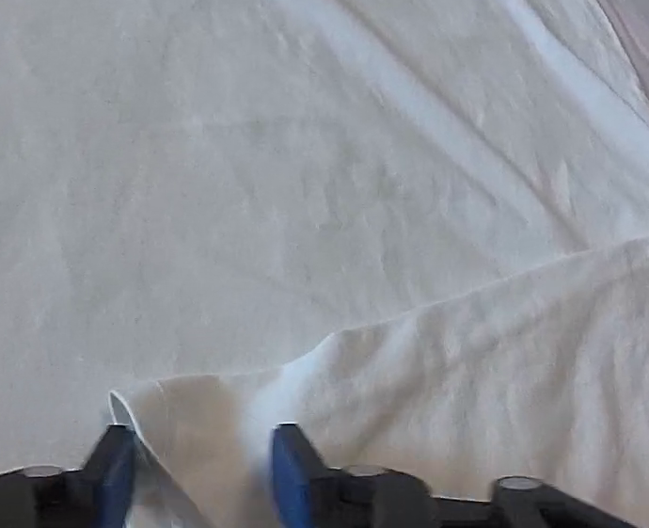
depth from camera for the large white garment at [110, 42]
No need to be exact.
0.22 m or so.
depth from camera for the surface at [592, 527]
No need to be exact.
0.09 m or so.
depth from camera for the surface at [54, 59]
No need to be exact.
0.21 m or so.
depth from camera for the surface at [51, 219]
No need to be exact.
0.18 m or so.
